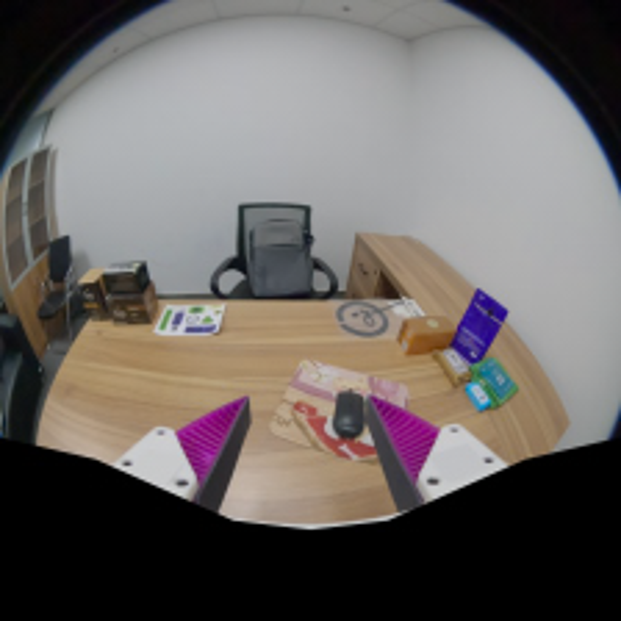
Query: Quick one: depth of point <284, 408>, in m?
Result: About 0.44 meters
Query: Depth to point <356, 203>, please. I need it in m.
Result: About 1.64 meters
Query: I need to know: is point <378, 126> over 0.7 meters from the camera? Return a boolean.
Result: True
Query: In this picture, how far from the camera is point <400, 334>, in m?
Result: About 0.62 meters
